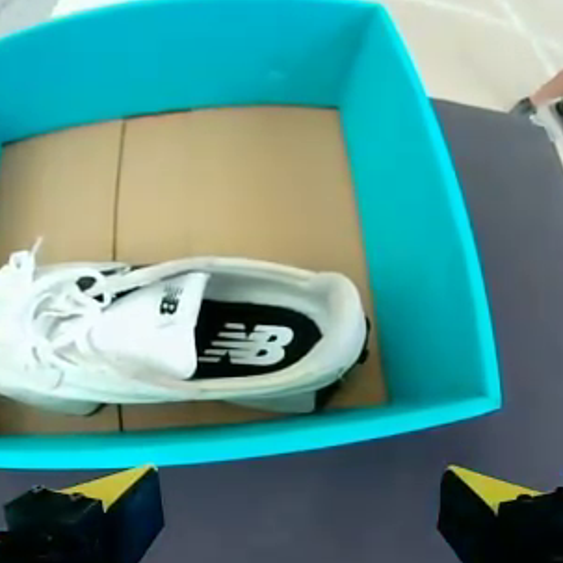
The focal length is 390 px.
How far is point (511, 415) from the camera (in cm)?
32.6
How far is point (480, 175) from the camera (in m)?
0.373
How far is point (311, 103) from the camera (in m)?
0.336
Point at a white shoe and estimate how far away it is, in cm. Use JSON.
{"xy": [166, 339], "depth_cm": 18.3}
